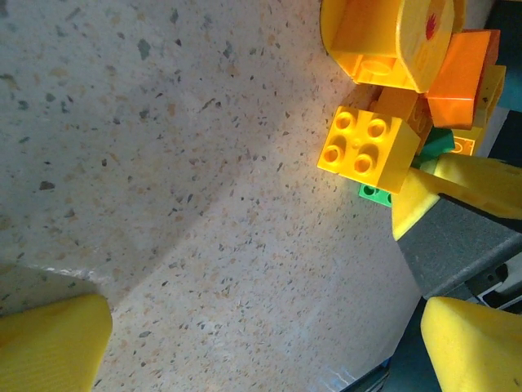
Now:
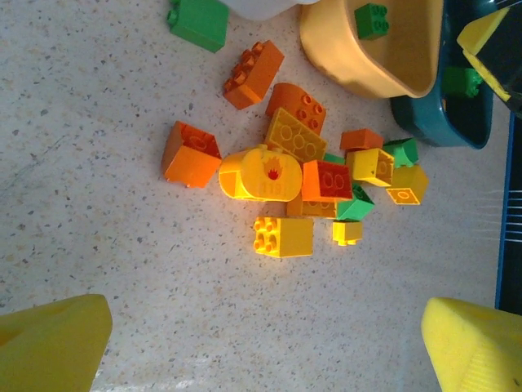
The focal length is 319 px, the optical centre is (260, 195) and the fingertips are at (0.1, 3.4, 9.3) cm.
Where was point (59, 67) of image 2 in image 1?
out of view
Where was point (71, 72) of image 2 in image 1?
out of view
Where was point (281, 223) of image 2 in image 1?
[399, 128]
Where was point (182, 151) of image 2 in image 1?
out of view
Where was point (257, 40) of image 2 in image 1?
out of view
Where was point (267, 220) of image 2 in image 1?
[366, 115]
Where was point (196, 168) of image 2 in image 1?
out of view
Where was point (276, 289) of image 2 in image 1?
[316, 231]
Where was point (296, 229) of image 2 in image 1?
[402, 147]
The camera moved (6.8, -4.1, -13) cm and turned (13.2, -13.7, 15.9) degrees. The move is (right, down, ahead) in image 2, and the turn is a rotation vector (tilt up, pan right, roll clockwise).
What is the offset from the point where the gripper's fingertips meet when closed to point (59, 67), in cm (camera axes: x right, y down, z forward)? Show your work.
Same point in image 1: out of view, so can't triangulate
Depth ≈ 19.0 cm
Right of the camera ≈ -12.2 cm
Down from the camera ≈ -7.7 cm
From the fingertips = (right, down, depth) - fingertips = (-12.2, -7.7, 19.0) - (0.1, 3.4, 9.3) = (-12.3, -11.1, 9.7) cm
Would closing now pinch that exact spot? no
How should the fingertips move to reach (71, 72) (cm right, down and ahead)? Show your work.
Same point in image 1: out of view, so can't triangulate
Depth ≈ 19.4 cm
Right of the camera ≈ -11.7 cm
Down from the camera ≈ -7.6 cm
From the fingertips = (right, down, depth) - fingertips = (-11.7, -7.6, 19.4) - (0.1, 3.4, 9.3) = (-11.8, -11.0, 10.1) cm
Would closing now pinch that exact spot? no
